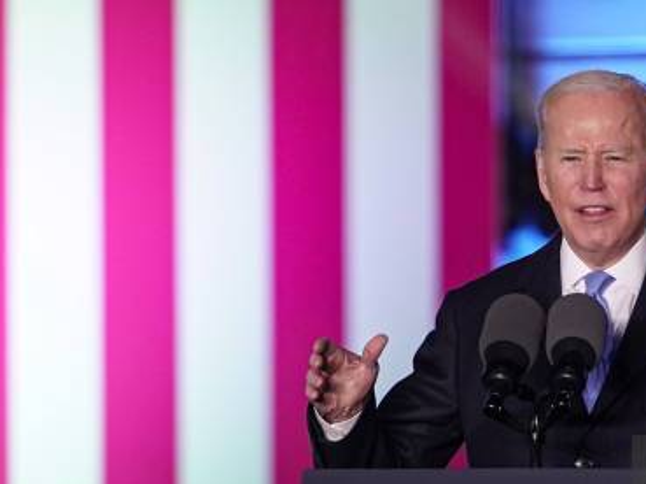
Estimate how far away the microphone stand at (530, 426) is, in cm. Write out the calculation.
Opposite edges: (583, 374), (533, 450)
Physical span parallel to the image plane ≈ 10.4 cm
Apparent span = √((583 − 533)² + (450 − 374)²) = 91 px
Focal length ≈ 10220 px
Distance from the camera = focal length × physical span / apparent span = 10220 × 10.4 / 91 = 1168.0 cm
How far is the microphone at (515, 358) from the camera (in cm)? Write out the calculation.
Opposite edges: (522, 293), (493, 411)
Physical span parallel to the image plane ≈ 14.0 cm
Apparent span = √((522 − 493)² + (411 − 293)²) = 122 px
Distance from the camera = focal length × physical span / apparent span = 10220 × 14.0 / 122 = 1172.8 cm
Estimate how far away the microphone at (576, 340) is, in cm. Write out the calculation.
Opposite edges: (581, 292), (569, 391)
Physical span parallel to the image plane ≈ 11.4 cm
Apparent span = √((581 − 569)² + (391 − 292)²) = 100 px
Distance from the camera = focal length × physical span / apparent span = 10220 × 11.4 / 100 = 1165.1 cm
